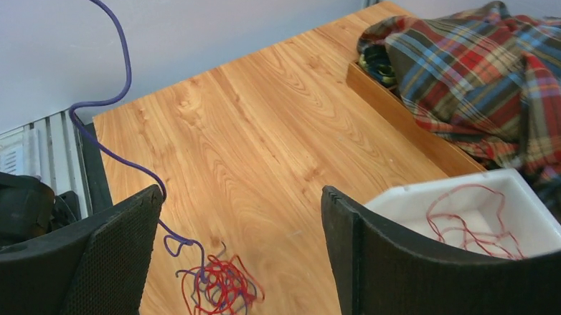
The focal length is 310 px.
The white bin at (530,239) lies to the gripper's right.
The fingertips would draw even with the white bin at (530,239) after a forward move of 0.06 m.
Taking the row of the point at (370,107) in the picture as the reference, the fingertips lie below it.
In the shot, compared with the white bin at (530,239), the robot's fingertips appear higher.
